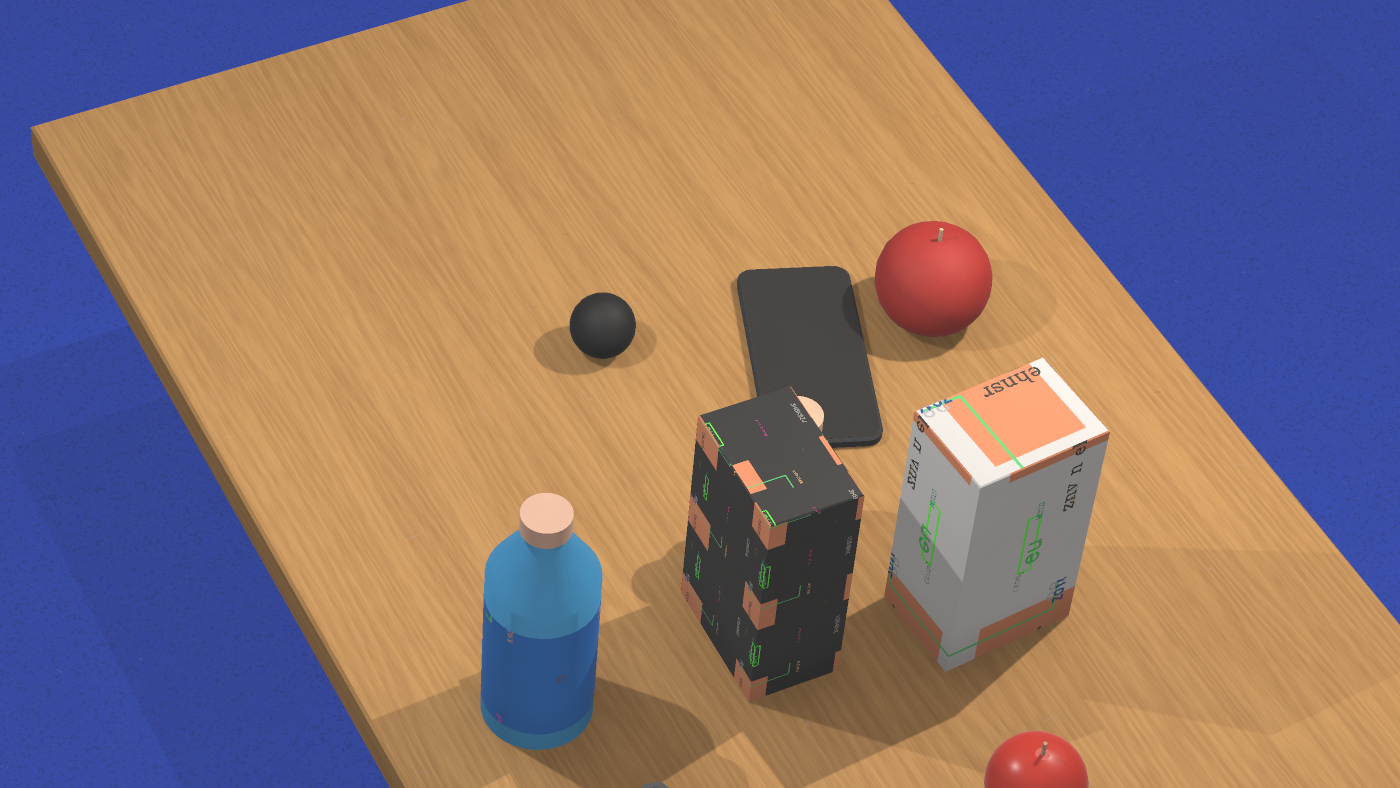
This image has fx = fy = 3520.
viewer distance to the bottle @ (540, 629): 6 feet
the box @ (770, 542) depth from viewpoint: 7 feet
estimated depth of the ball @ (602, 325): 7 feet
